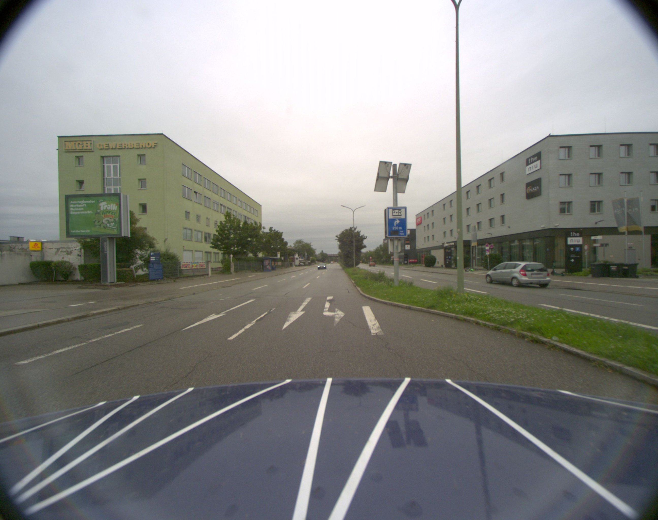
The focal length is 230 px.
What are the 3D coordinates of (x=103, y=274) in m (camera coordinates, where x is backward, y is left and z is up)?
(-14.82, 14.54, -0.79)

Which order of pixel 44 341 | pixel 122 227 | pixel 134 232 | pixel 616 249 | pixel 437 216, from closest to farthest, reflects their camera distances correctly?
pixel 44 341 < pixel 122 227 < pixel 134 232 < pixel 616 249 < pixel 437 216

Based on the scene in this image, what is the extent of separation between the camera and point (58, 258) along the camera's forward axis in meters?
17.8

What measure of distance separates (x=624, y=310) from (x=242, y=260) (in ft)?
114

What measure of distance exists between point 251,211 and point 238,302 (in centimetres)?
5672

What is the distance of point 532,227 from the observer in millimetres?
28568

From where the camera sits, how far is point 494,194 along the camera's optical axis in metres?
35.5

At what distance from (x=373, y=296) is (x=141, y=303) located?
10914 millimetres

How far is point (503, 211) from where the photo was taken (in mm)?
33546

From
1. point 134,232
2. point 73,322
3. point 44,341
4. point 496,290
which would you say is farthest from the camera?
point 134,232

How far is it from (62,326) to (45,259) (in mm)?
17509

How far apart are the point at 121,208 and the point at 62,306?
7.69 m

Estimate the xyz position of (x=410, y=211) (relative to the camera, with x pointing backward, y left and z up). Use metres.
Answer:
(-11.40, -3.95, 2.53)

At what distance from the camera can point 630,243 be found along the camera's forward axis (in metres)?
25.9

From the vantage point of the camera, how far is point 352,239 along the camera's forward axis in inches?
1721

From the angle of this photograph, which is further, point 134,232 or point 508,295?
point 134,232

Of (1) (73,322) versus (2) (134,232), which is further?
(2) (134,232)

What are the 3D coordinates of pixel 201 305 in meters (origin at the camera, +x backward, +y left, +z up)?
(-10.15, 5.66, -1.89)

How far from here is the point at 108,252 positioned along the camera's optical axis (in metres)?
14.9

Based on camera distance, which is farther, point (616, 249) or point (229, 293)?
point (616, 249)

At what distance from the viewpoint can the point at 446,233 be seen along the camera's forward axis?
172 ft

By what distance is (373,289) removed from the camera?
11.3m

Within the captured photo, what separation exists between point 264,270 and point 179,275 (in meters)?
21.5
